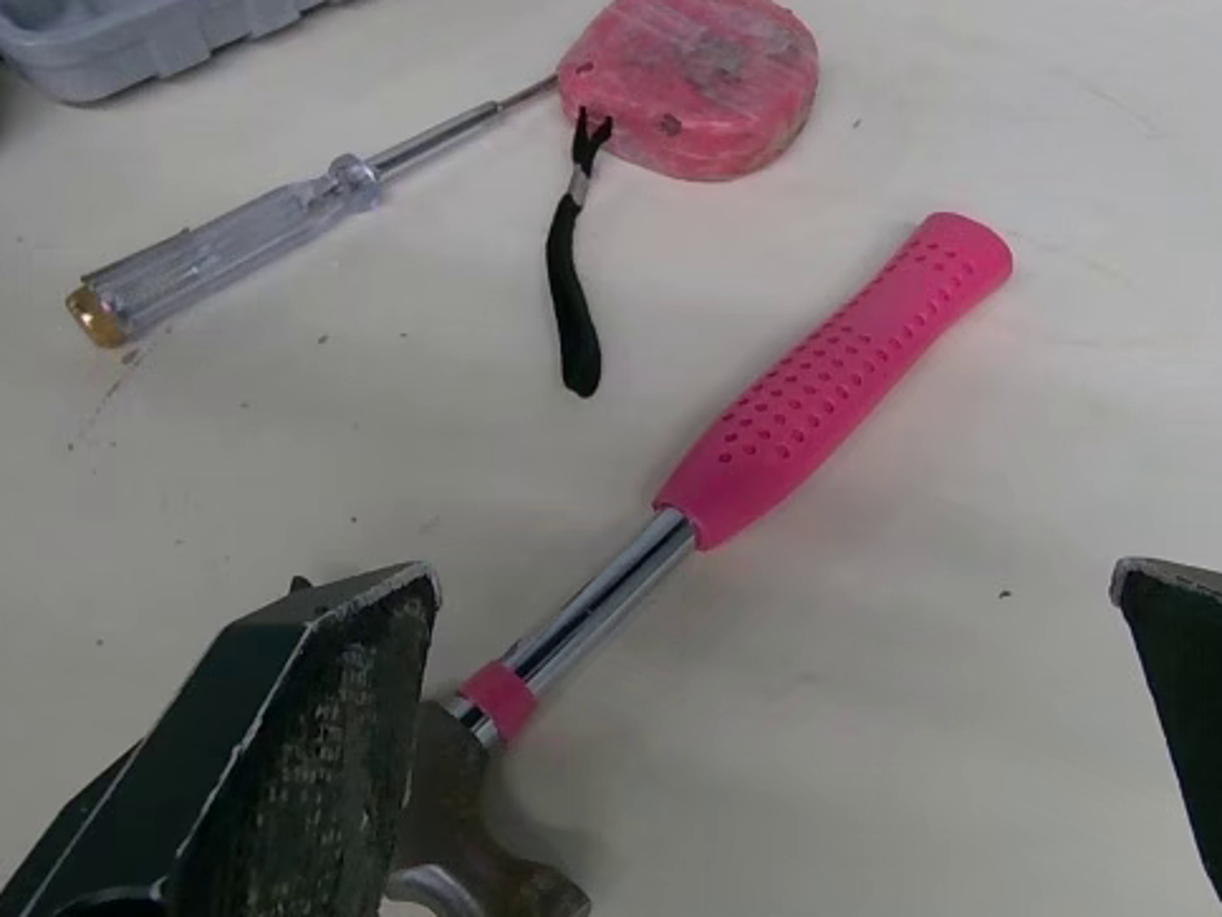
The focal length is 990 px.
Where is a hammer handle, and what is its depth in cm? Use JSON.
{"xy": [778, 433], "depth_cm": 19.0}
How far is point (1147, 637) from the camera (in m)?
0.096
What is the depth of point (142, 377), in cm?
19.8
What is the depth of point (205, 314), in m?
0.206
